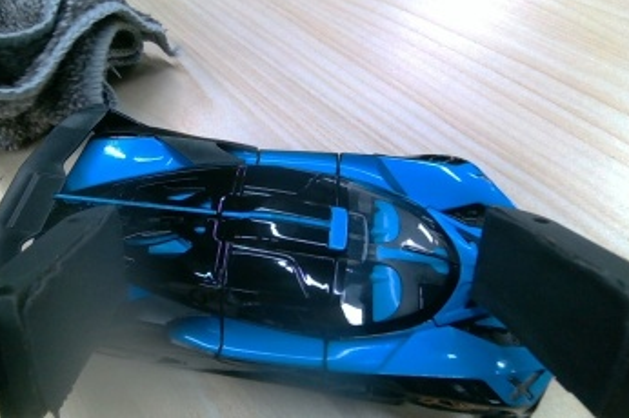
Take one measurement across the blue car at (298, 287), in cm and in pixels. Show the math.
True size: about 6.2 cm
Edge pixels: (286, 380), (317, 153)
Apparent size = sqrt((317 - 286)^2 + (380 - 153)^2) = 229 px
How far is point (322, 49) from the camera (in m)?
0.18
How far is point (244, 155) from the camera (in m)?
0.12
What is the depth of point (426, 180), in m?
0.11
